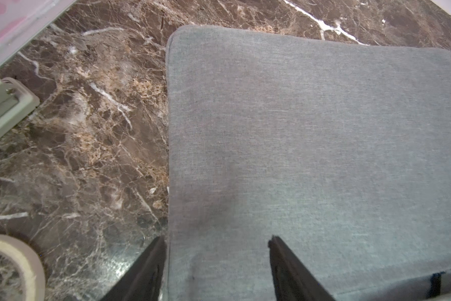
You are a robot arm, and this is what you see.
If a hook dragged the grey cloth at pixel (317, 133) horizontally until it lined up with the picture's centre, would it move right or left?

left

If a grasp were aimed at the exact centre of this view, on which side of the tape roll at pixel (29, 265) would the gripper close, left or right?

right

